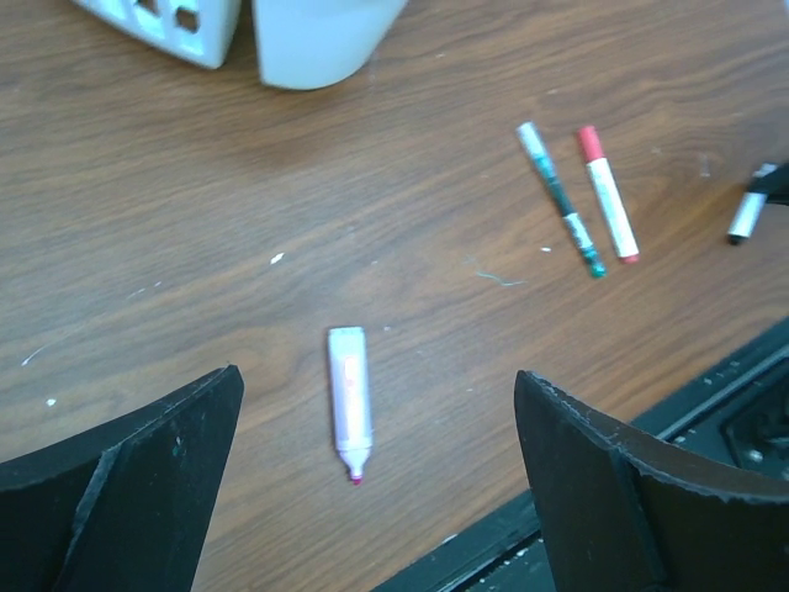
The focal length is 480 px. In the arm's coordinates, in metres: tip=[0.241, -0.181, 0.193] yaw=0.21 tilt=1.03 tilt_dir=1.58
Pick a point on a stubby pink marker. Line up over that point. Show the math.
Stubby pink marker: pixel (614, 215)
Going straight down, the gripper lands at: (298, 375)
Offset right in the image ≈ 0.258 m
Offset up in the image ≈ 0.136 m
Image right, in the arm's axes = (cos(yaw), sin(yaw)) = (cos(0.21), sin(0.21)) = (0.978, 0.208)
Image up, in the arm's axes = (-sin(yaw), cos(yaw)) = (-0.208, 0.978)
Move = offset right × image right + offset up × image up = 0.258 × (0.978, 0.208) + 0.136 × (-0.208, 0.978) = (0.224, 0.187) m
Target = tip + move = (0.241, -0.181) + (0.224, 0.187) = (0.465, 0.006) m
Distance to move = √(0.224² + 0.187²) = 0.292 m
Lined up to begin with (within 0.02 m)? 0.292 ≥ 0.02, so no
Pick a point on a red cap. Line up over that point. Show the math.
Red cap: pixel (589, 142)
Going straight down, the gripper lands at: (298, 375)
Offset right in the image ≈ 0.235 m
Offset up in the image ≈ 0.196 m
Image right, in the arm's axes = (cos(yaw), sin(yaw)) = (cos(0.21), sin(0.21)) = (0.978, 0.208)
Image up, in the arm's axes = (-sin(yaw), cos(yaw)) = (-0.208, 0.978)
Move = offset right × image right + offset up × image up = 0.235 × (0.978, 0.208) + 0.196 × (-0.208, 0.978) = (0.189, 0.241) m
Target = tip + move = (0.241, -0.181) + (0.189, 0.241) = (0.430, 0.060) m
Distance to move = √(0.189² + 0.241²) = 0.306 m
Lined up to begin with (within 0.02 m)? 0.306 ≥ 0.02, so no
